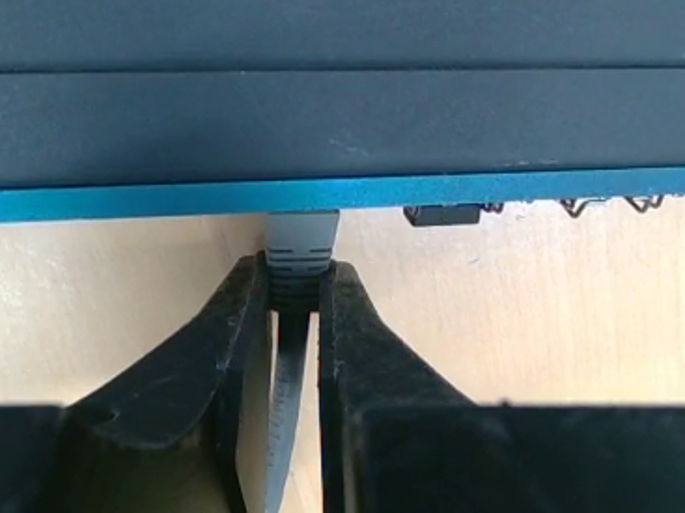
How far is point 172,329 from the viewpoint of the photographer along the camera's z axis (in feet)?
0.509

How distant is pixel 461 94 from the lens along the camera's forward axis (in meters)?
0.098

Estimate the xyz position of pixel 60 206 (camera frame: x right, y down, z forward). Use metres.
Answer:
(-0.036, -0.006, 0.092)

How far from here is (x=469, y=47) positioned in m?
0.094

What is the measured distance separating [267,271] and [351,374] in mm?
51

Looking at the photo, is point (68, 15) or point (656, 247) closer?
point (68, 15)

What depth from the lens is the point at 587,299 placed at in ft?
0.574

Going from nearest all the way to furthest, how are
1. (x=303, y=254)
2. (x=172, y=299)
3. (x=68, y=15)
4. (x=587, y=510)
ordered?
(x=587, y=510), (x=68, y=15), (x=303, y=254), (x=172, y=299)

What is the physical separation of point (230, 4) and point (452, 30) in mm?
29

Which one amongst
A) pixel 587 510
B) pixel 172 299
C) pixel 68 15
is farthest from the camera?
pixel 172 299

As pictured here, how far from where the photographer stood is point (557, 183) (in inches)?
4.22

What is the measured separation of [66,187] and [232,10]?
0.031m

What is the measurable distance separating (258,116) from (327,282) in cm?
4.1

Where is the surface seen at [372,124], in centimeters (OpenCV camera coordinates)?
(0.4, -1.8, 9.7)

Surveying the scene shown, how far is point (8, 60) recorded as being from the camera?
0.083 meters

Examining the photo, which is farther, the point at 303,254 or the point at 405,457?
the point at 303,254

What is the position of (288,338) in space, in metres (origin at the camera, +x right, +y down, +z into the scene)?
(-0.010, 0.015, 0.137)

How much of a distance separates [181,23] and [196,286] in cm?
7.6

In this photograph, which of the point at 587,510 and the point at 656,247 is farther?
the point at 656,247

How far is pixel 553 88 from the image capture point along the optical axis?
10.0 cm

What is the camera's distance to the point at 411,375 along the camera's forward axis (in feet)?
0.285

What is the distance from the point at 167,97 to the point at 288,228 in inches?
1.80

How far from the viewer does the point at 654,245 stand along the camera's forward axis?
17.2 cm
